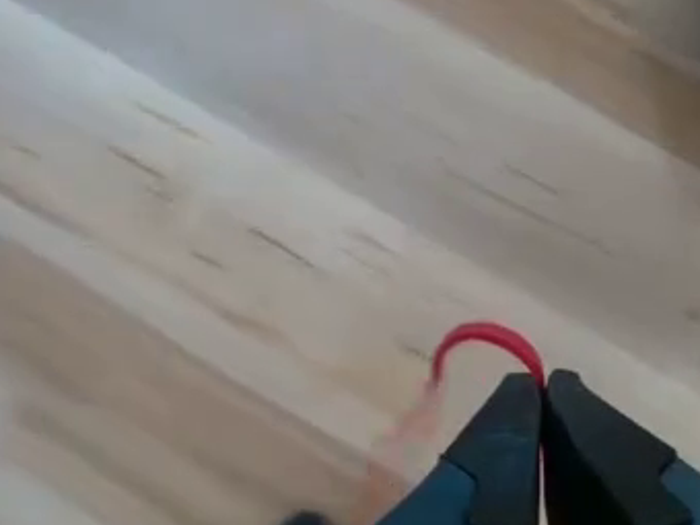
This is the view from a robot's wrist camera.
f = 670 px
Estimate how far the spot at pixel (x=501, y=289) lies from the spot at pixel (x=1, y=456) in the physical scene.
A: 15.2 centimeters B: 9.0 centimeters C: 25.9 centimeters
A
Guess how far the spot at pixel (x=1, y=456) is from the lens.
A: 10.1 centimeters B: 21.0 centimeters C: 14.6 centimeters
B
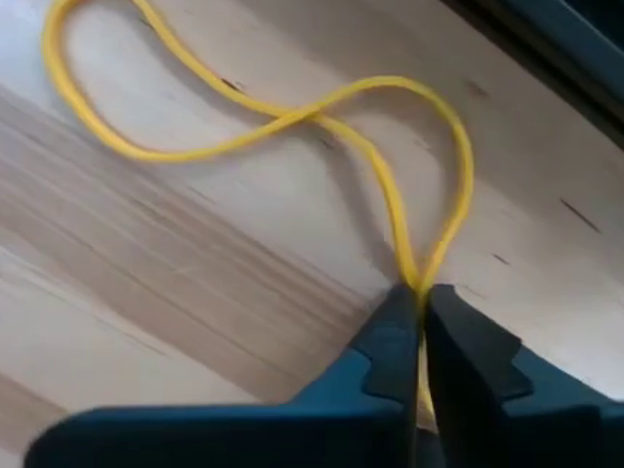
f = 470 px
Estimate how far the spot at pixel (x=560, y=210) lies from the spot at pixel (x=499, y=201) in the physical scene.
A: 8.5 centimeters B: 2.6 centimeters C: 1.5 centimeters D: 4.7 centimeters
C
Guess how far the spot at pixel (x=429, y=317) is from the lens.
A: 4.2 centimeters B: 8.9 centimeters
B
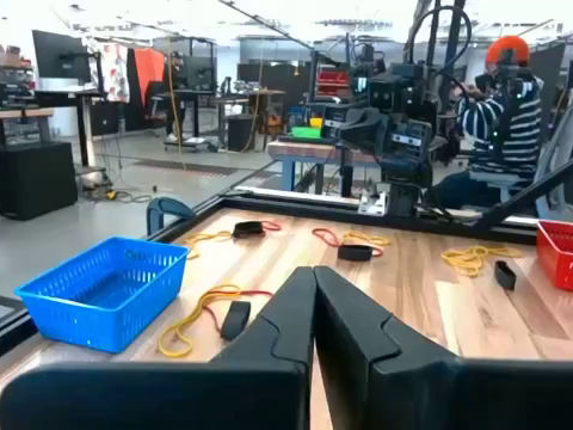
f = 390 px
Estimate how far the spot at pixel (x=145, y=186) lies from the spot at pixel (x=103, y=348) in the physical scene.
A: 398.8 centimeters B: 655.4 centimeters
A
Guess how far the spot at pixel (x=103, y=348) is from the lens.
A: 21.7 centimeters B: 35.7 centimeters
B
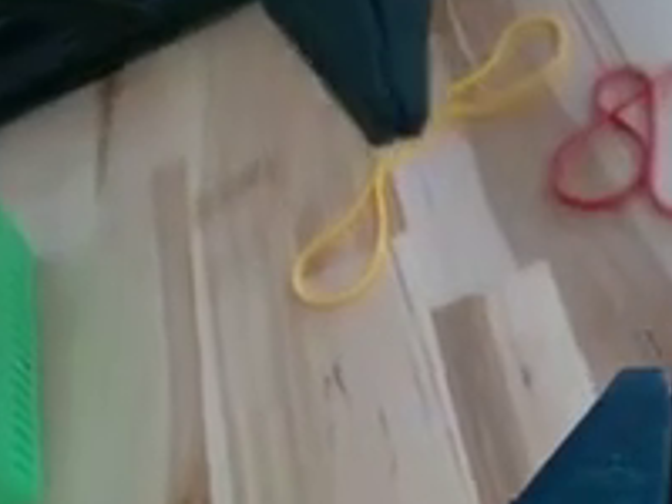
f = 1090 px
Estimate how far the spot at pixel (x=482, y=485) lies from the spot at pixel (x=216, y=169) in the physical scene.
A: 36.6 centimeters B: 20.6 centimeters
B
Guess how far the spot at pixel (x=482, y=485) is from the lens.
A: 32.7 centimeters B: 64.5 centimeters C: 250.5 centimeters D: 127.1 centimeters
A
